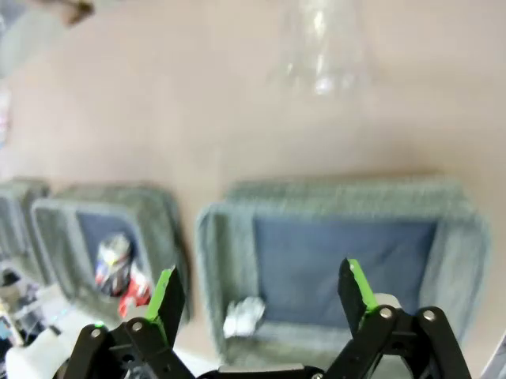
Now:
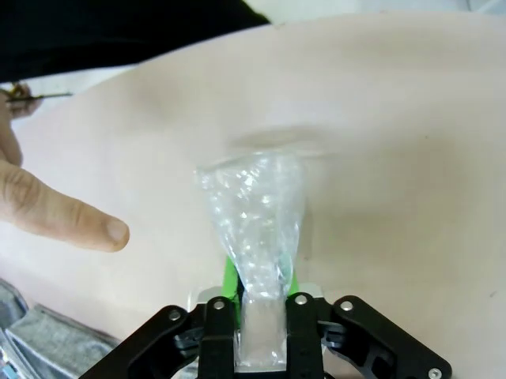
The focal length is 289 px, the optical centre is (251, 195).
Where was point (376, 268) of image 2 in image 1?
[385, 63]
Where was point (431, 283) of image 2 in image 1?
[423, 76]
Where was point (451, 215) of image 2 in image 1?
[425, 32]
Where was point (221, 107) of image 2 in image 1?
out of view
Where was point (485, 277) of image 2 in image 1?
[459, 79]
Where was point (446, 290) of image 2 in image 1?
[434, 83]
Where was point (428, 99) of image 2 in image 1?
out of view
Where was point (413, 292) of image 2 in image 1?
[412, 82]
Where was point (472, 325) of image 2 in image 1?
[462, 121]
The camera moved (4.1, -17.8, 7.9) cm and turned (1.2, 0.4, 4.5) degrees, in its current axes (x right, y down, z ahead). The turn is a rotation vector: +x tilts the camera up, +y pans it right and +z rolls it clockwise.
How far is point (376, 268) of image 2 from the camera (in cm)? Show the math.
In image 1: (385, 63)
Lens distortion: too large to triangulate
Depth by eye: about 16.3 cm
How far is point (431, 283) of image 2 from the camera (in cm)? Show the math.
In image 1: (423, 76)
Lens distortion: too large to triangulate
Depth by eye: about 15.2 cm
